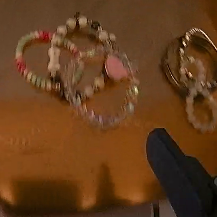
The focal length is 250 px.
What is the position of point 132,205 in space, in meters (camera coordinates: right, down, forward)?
(0.020, 0.070, 0.171)

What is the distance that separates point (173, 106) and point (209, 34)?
0.327ft

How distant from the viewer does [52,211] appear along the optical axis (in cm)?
15.7

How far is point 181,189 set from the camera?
89mm

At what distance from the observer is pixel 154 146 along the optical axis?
0.116m

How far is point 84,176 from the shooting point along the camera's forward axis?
0.170 m

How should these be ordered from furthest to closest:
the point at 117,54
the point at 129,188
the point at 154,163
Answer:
the point at 117,54 → the point at 129,188 → the point at 154,163

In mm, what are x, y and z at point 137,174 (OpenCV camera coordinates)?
(23, 49, 179)

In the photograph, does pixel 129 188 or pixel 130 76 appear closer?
pixel 129 188

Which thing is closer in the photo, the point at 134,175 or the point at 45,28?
the point at 134,175

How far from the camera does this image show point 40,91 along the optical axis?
18.2 cm

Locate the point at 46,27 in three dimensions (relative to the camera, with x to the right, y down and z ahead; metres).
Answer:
(-0.052, -0.069, 0.201)

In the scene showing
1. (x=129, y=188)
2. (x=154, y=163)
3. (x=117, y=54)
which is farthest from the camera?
(x=117, y=54)

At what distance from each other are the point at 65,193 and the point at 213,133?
131mm

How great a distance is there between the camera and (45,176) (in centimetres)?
16.4

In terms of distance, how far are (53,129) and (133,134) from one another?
0.060 m

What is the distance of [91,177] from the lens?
17.1 cm

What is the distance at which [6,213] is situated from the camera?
0.488 feet

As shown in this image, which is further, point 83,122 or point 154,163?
point 83,122

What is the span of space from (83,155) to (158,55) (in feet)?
0.357

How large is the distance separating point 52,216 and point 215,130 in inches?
5.85

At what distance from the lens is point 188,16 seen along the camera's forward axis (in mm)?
245

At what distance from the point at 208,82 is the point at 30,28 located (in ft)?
0.553
